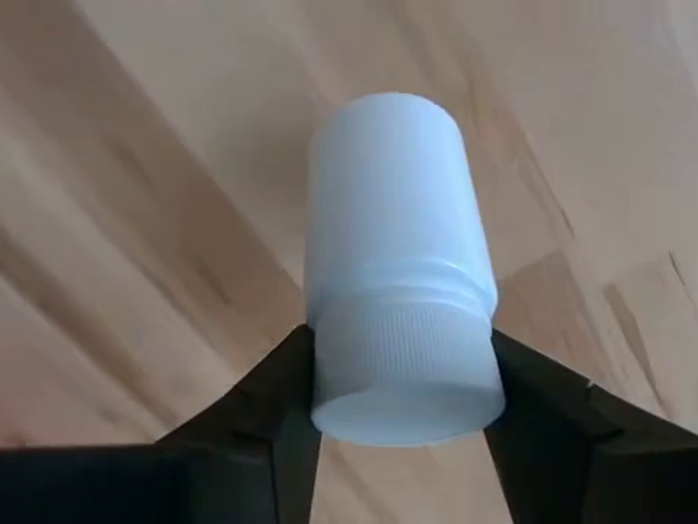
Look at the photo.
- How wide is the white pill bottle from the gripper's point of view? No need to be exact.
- 4 cm
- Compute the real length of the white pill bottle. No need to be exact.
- 8 cm
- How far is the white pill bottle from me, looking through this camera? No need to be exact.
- 8 cm
